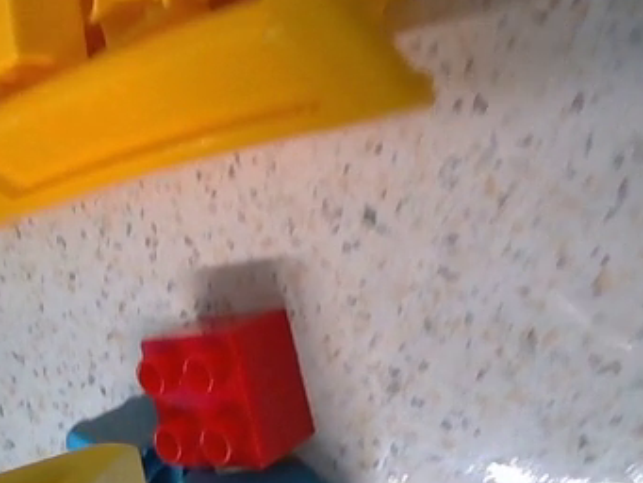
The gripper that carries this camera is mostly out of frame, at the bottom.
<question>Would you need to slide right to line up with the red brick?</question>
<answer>No.</answer>
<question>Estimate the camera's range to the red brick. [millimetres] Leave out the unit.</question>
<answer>163</answer>
